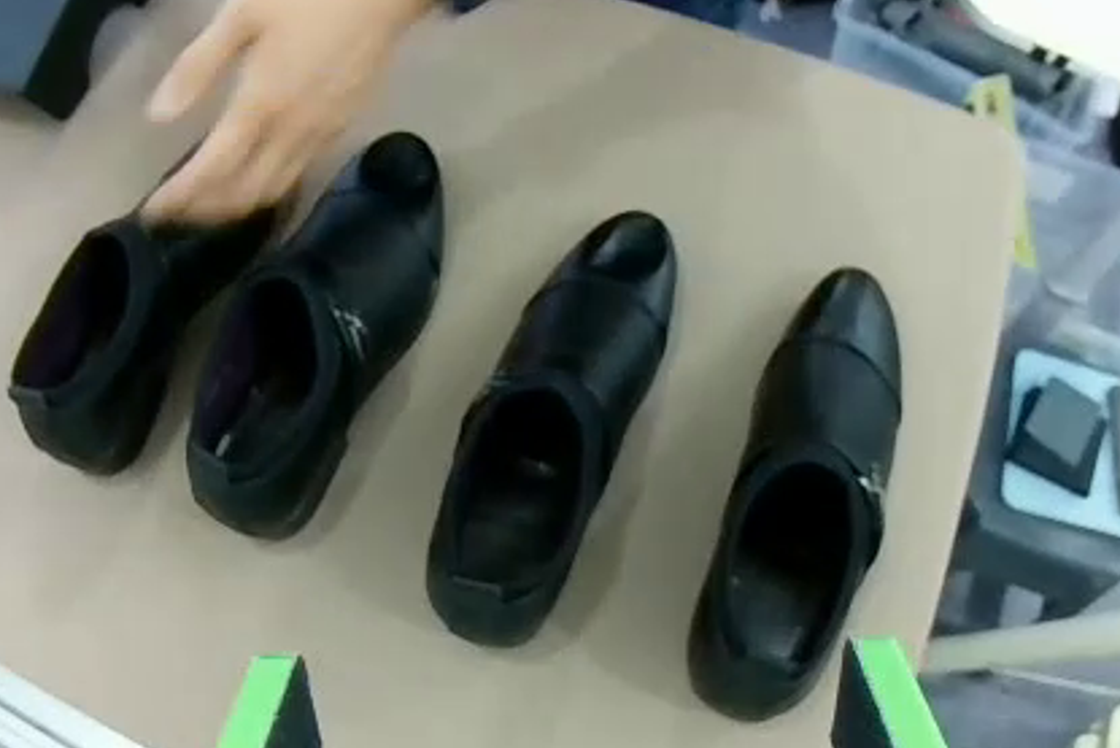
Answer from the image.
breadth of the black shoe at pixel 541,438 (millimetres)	73
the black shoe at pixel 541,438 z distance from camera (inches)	20.6
